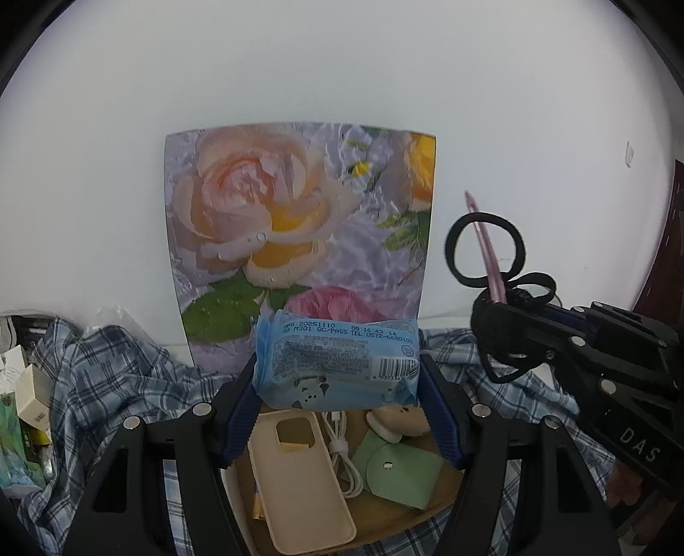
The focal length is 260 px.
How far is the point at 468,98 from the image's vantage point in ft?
0.837

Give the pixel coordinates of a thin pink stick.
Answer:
[485,252]

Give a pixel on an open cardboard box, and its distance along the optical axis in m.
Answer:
(444, 503), 0.183 m

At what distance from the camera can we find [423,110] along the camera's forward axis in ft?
0.842

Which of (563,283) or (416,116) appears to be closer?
(416,116)

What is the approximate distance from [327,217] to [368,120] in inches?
4.96

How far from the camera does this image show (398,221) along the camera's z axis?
0.275 meters

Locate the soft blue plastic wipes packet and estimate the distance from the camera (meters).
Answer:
(336, 364), 0.096 meters

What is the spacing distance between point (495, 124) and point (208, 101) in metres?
0.380

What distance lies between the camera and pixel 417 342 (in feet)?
0.345

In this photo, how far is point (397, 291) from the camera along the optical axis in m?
0.306

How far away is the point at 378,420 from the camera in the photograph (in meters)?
0.249

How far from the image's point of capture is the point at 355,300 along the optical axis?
300mm

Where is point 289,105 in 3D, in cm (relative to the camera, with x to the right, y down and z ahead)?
(-5.6, -19.3, 22.3)

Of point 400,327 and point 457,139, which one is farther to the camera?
point 457,139

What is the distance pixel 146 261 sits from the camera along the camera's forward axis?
0.857 feet

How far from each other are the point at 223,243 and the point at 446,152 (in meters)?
0.296

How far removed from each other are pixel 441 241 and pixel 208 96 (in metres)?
0.363

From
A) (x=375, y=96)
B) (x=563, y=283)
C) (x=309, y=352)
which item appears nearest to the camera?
(x=309, y=352)

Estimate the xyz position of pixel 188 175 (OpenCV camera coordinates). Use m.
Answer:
(-0.157, -0.116, 0.216)
